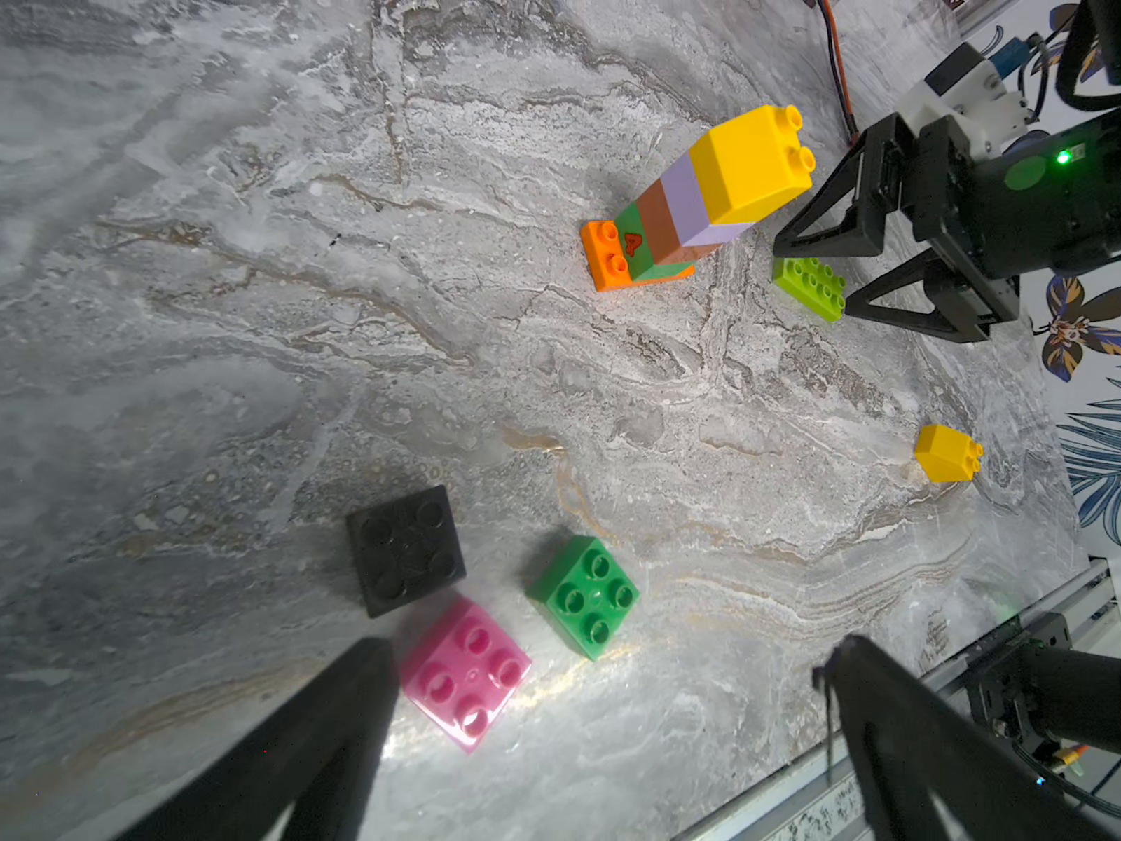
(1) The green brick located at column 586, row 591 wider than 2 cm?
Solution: Yes
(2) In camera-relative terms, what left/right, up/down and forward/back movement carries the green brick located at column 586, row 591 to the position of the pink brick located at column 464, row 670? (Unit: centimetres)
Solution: 4.0 to the left, then 1.5 down, then 2.7 back
